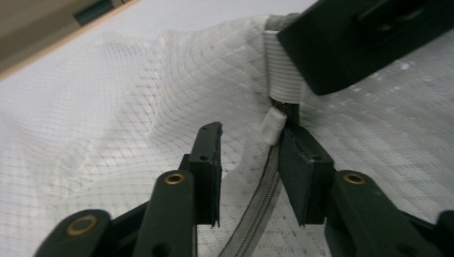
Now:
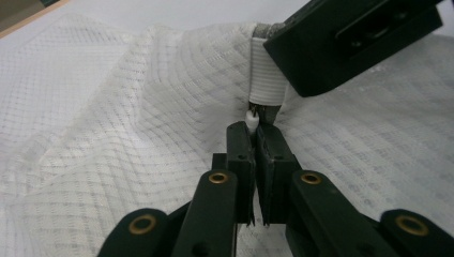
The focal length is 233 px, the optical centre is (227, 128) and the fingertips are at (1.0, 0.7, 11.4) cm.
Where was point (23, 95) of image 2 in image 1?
[62, 106]
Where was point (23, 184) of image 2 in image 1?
[65, 188]
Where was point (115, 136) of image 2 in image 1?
[142, 144]
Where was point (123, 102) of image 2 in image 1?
[146, 109]
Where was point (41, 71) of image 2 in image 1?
[78, 84]
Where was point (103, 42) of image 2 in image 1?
[132, 55]
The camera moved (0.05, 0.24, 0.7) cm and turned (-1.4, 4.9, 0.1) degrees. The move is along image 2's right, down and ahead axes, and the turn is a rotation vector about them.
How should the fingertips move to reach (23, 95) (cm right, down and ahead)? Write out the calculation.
Same point in image 1: (62, 106)
Lens distortion: small
Corrected for the turn = (62, 106) rotated by (1.4, -4.9, -0.1) degrees = (30, 99)
Disparity in x = 30 - 23 = 7 px, too small to triangulate
Estimated depth ≈ 19.4 cm
Right of the camera ≈ -17.2 cm
Down from the camera ≈ -2.8 cm
Offset = (right, down, depth) - fingertips = (-17.2, -2.8, 19.4) - (1.0, 0.7, 11.4) = (-18.2, -3.5, 8.0) cm
If I closed now, would that point be between the fingertips? no
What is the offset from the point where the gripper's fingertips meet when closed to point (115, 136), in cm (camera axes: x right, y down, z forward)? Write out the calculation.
Same point in image 1: (142, 144)
Lens distortion: small
Corrected for the turn = (142, 144) rotated by (1.4, -4.9, -0.1) degrees = (119, 139)
Disparity in x = 119 - 115 = 4 px, too small to triangulate
Estimated depth ≈ 14.9 cm
Right of the camera = (x - centre x) · depth / focal length = (115 - 227) · 14.9 / 233 = -7.2 cm
Down from the camera = (y - centre y) · depth / focal length = (136 - 128) · 14.9 / 233 = 0.5 cm
Offset = (right, down, depth) - fingertips = (-7.2, 0.5, 14.9) - (1.0, 0.7, 11.4) = (-8.2, -0.2, 3.5) cm
If I closed now, would that point be between the fingertips? no
